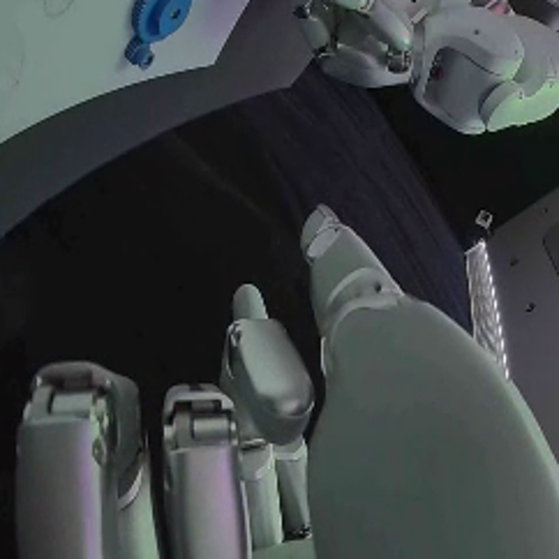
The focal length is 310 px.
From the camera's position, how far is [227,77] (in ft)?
1.598

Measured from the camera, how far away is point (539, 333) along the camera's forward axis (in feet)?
4.482

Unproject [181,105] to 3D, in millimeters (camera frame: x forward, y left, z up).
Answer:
(438, 147, 208)

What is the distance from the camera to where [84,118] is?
11.12 inches

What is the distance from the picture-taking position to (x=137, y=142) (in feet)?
1.319

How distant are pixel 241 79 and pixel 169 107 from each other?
0.175 m

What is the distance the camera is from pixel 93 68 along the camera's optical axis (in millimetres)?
233

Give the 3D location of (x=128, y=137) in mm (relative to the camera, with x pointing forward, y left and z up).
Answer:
(376, 196, 151)

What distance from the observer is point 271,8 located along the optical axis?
0.407 m

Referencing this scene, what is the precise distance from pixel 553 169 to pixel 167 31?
114.86 inches

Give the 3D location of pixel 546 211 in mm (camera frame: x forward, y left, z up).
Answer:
(1893, -2065, 545)

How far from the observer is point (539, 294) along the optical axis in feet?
4.995

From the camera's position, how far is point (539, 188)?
2037mm

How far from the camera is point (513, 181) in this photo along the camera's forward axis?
2.144 metres
